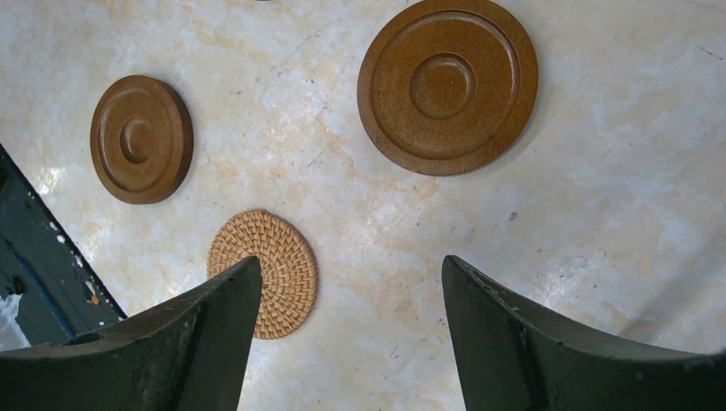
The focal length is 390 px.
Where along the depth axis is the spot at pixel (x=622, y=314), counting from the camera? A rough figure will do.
22 centimetres
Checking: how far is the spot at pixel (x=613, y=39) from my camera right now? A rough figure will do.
22 centimetres
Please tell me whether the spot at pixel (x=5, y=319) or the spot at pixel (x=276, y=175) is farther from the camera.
the spot at pixel (x=5, y=319)
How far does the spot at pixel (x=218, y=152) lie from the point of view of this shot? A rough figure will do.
31 centimetres
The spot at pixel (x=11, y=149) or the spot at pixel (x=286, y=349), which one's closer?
the spot at pixel (x=286, y=349)
